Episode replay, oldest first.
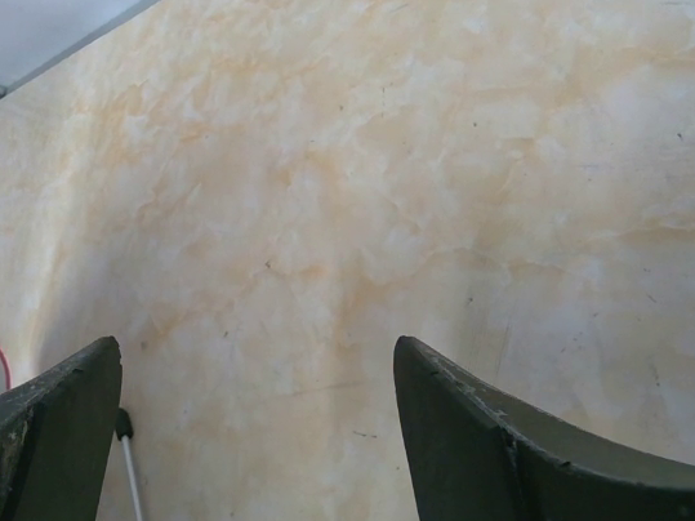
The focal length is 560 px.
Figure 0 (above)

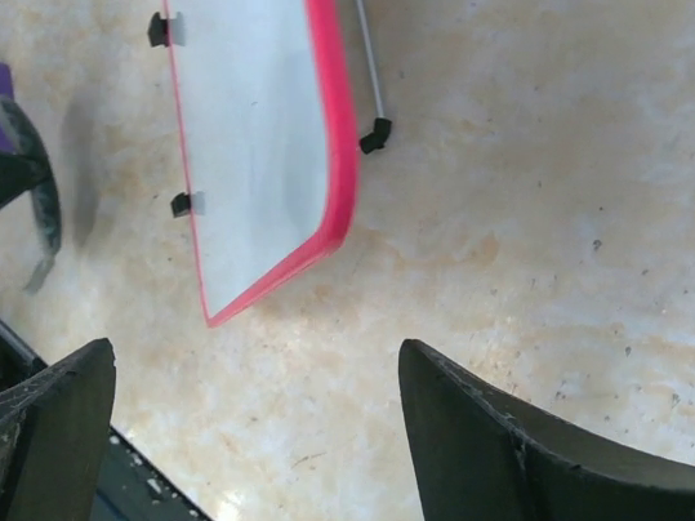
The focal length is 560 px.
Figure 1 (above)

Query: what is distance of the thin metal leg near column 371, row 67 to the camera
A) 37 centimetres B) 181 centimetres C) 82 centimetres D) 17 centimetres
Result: A) 37 centimetres
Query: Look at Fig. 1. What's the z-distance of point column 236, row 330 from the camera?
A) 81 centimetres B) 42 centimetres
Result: B) 42 centimetres
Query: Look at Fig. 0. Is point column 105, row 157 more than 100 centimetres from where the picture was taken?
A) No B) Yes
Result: A) No
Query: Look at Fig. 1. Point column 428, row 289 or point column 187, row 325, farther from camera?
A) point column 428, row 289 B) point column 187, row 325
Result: B) point column 187, row 325
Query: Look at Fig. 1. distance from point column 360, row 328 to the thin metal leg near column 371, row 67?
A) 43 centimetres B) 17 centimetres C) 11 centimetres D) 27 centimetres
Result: B) 17 centimetres
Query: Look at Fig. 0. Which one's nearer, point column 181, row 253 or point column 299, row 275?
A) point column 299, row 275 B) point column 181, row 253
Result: A) point column 299, row 275
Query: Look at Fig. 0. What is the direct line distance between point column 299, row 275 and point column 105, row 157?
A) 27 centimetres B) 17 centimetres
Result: A) 27 centimetres
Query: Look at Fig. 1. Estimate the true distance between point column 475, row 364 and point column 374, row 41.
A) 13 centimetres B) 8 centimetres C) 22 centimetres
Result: C) 22 centimetres
